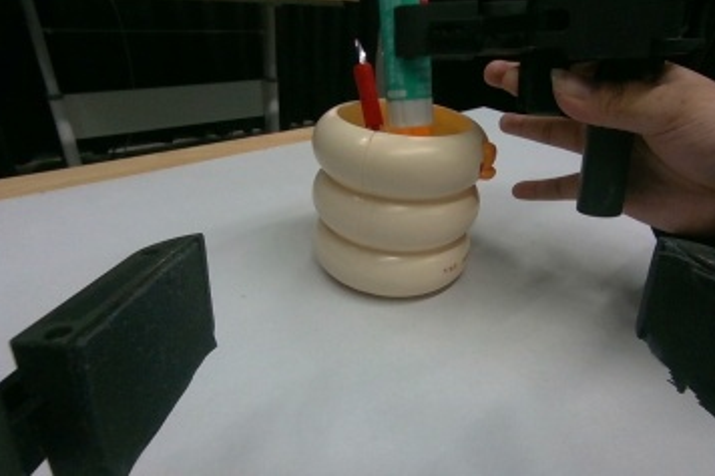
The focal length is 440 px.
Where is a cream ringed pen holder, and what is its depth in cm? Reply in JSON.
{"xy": [394, 185], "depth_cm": 22.5}
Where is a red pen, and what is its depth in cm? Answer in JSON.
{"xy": [364, 73], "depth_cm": 26.7}
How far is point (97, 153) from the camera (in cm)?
179.3
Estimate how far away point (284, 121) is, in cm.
241.1
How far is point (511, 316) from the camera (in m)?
0.26
